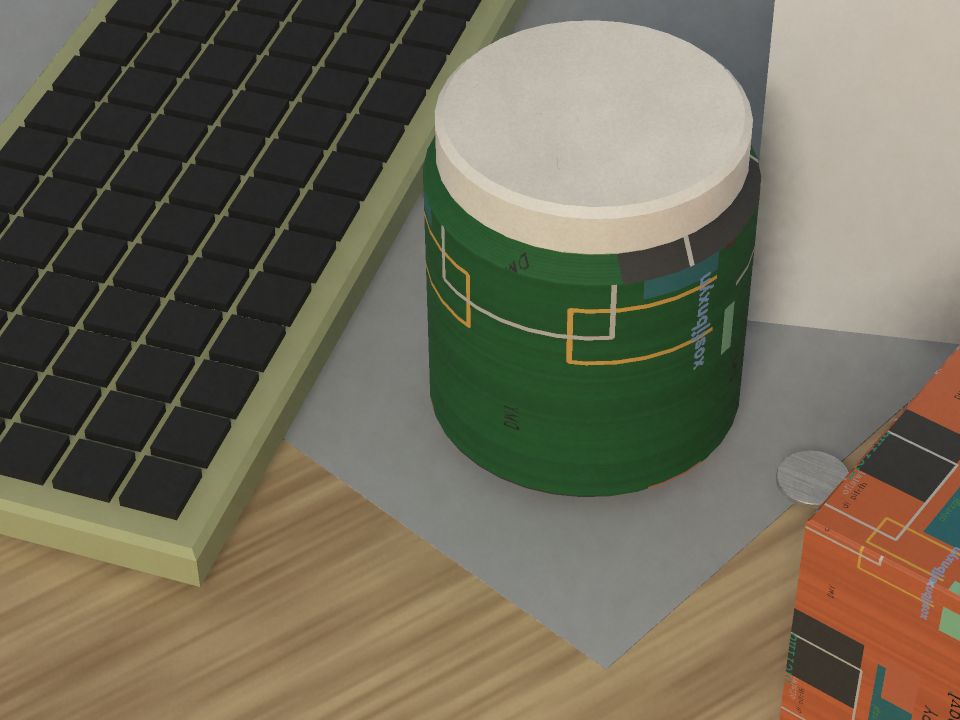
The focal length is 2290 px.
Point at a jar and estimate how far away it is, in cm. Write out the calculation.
Pixel: (589, 256)
Endpoints: (592, 20), (592, 496)
Size in the image = 496 - 20 = 476 px
Actual size ≈ 12.4 cm
Depth = focal length × actual size / size in the image = 2290 × 12.4 / 476 = 59.7 cm
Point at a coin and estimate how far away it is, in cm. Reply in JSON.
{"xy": [809, 477], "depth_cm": 61.2}
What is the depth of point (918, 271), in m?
0.635
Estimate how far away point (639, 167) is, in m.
0.550
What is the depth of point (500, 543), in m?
0.598
